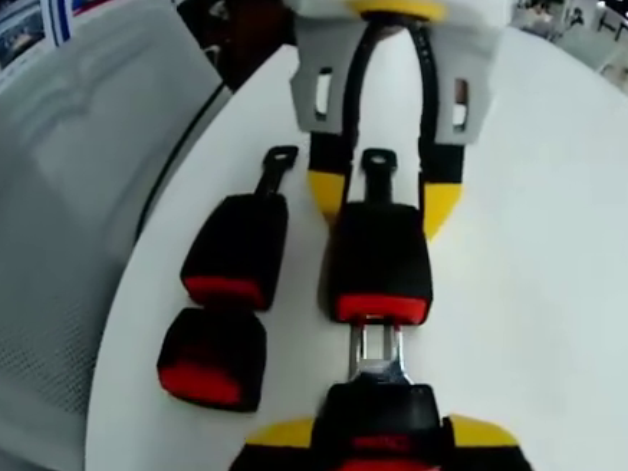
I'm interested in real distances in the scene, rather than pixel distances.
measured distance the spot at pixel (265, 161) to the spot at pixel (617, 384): 317 mm
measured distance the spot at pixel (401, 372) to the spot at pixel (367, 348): 22 mm
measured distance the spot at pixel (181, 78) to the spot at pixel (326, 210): 283 mm
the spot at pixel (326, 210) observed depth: 180 mm
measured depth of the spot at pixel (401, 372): 129 mm
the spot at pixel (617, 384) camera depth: 102 mm
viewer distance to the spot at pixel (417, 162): 243 mm
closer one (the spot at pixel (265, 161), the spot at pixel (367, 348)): the spot at pixel (367, 348)
